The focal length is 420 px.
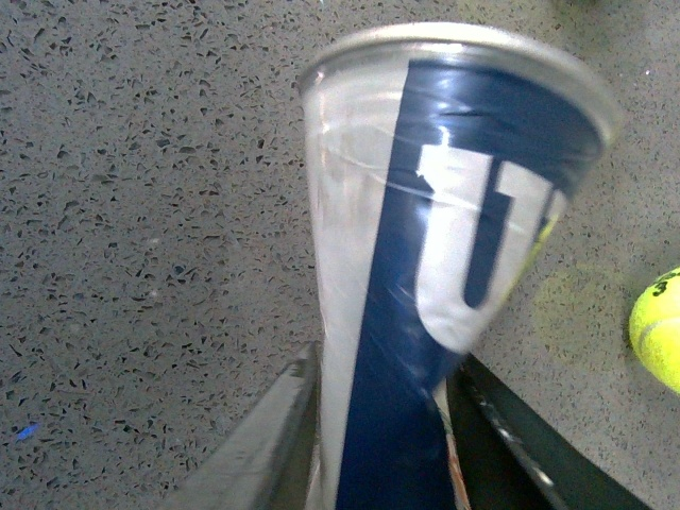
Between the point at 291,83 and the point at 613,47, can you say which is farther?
the point at 613,47

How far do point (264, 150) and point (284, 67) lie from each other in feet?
0.108

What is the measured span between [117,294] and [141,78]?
7.1 cm

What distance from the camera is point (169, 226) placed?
0.140 m

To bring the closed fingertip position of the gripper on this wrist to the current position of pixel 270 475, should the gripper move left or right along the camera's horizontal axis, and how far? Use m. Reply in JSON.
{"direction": "left", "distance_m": 0.019}

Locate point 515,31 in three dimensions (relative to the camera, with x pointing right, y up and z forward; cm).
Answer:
(8.8, 11.5, 21.1)

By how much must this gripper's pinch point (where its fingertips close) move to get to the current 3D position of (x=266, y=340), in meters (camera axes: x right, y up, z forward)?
(-0.035, -0.006, 0.052)

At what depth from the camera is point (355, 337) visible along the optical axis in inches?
3.19

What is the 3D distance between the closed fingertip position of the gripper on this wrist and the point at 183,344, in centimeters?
7.3

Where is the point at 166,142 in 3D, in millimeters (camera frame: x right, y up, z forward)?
(-58, 39, 140)

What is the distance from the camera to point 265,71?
15.4 centimetres

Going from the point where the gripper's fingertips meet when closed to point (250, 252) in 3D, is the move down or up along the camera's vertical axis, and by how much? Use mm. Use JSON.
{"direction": "up", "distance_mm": 25}

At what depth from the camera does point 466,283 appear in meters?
0.079

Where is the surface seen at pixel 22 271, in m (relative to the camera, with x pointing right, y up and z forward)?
(-0.094, -0.003, 0.124)

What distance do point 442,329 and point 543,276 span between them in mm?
159

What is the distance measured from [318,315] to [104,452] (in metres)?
0.082

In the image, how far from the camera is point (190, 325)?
142 millimetres

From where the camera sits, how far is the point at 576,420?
0.220m

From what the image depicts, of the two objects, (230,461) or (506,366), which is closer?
(230,461)

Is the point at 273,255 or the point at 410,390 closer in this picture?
the point at 410,390

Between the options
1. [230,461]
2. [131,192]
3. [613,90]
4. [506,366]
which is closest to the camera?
[230,461]

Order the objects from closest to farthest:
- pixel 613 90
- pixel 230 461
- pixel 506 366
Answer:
1. pixel 230 461
2. pixel 506 366
3. pixel 613 90

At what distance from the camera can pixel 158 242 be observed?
0.138 metres

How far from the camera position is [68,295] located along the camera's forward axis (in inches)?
5.05

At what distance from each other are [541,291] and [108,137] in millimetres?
199

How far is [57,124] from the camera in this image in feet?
0.418

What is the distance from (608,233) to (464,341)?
0.199m
